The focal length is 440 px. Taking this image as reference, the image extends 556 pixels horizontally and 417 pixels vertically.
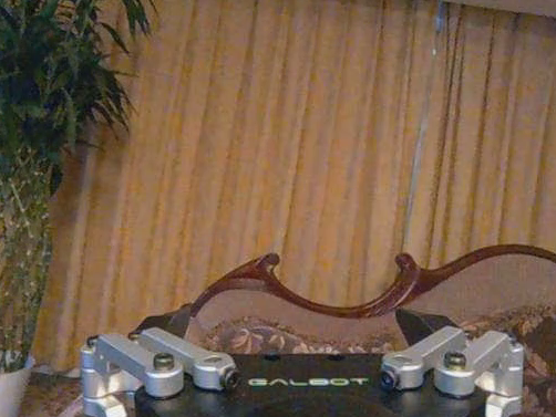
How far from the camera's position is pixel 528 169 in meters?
2.37

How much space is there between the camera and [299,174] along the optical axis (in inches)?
91.17

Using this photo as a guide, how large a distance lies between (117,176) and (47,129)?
67.7cm

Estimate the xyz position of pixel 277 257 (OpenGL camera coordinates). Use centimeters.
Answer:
(-0.4, -20.4, -181.7)

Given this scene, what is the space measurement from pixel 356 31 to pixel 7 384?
227.2cm

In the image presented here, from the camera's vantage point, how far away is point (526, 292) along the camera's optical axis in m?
1.74

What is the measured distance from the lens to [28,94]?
156.6 cm

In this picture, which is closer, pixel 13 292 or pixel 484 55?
pixel 13 292

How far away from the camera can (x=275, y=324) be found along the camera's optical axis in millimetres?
1573

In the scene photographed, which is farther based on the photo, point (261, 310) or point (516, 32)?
point (516, 32)

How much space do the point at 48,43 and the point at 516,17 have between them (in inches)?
91.81

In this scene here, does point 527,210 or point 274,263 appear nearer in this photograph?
point 274,263

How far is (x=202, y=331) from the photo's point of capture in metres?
1.61

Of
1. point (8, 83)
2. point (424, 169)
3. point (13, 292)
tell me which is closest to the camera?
point (8, 83)

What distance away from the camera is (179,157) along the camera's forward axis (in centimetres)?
230.5

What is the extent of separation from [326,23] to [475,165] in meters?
1.10

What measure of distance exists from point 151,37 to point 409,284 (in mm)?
1789

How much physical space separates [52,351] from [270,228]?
132.0 cm

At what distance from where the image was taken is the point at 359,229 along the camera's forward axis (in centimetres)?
231.9

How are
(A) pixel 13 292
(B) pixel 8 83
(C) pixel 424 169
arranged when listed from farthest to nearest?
(C) pixel 424 169, (A) pixel 13 292, (B) pixel 8 83

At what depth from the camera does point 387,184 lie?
2.30m

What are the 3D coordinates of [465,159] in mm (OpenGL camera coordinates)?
(1006, 261, -2352)

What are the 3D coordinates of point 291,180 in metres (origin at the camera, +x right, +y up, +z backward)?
(0.071, 0.145, -2.312)
